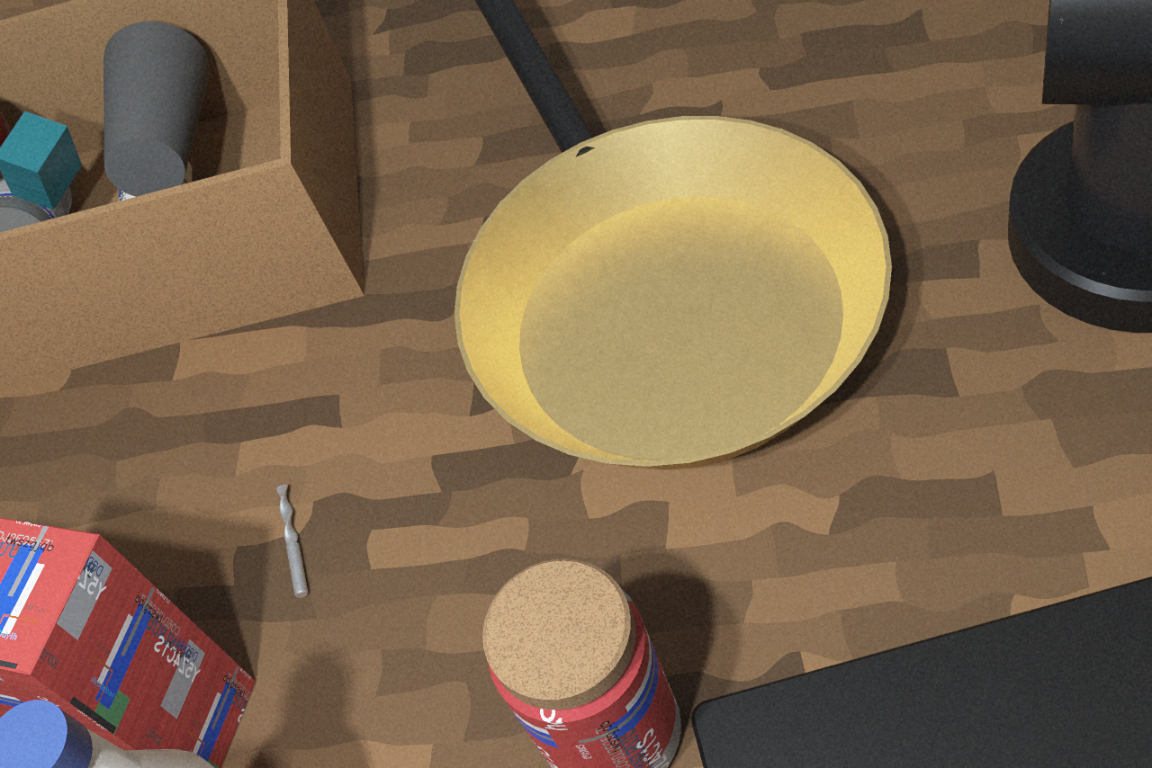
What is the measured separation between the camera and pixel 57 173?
848 mm

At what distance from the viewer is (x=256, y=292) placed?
0.83m

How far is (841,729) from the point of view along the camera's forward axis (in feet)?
2.04

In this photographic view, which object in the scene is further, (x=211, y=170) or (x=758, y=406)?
(x=211, y=170)

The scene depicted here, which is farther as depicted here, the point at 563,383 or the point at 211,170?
the point at 211,170

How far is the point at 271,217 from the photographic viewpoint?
78.1 centimetres

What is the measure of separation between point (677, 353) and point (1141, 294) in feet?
0.80

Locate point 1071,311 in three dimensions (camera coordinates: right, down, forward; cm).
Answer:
(26.2, -3.8, 72.2)

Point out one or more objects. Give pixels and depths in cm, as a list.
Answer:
- cup (151, 105): 83.3 cm

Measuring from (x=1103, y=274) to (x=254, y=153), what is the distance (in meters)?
0.55

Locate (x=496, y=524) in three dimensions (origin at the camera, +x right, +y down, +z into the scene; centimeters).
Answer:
(-4.3, 7.6, 73.4)

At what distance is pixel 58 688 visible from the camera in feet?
1.85

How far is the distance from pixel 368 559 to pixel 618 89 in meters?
0.36

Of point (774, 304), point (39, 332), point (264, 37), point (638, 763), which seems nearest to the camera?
point (638, 763)

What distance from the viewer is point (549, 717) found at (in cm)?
55.3

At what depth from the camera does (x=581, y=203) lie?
82.6 cm

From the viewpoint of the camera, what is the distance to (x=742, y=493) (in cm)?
71.3

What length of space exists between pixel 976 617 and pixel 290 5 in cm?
53.4
